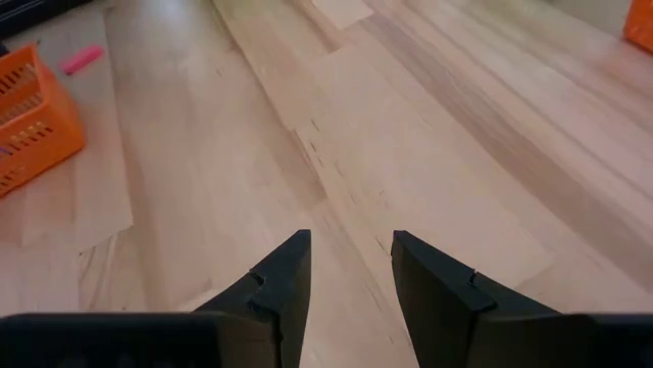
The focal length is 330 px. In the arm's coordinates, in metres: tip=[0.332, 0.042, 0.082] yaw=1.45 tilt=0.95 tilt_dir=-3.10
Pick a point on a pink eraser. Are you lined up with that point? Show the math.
Pink eraser: at (92, 52)
Spot straight below the gripper: (379, 308)
Gap right in the picture ≈ -0.310 m
Gap up in the picture ≈ 0.297 m
Picture right, in the arm's axes = (cos(yaw), sin(yaw)) = (cos(1.45), sin(1.45)) = (0.121, 0.993)
Picture up, in the arm's axes = (-sin(yaw), cos(yaw)) = (-0.993, 0.121)
Move = gap right * picture right + gap up * picture up = -0.310 * (0.121, 0.993) + 0.297 * (-0.993, 0.121) = (-0.332, -0.272) m
Goal = tip + move = (0.332, 0.042) + (-0.332, -0.272) = (0.000, -0.230) m
Length of the move = sqrt((-0.332)^2 + (-0.272)^2) = 0.429 m
Lined up (within 0.02 m)? 0.429 >= 0.02, so no
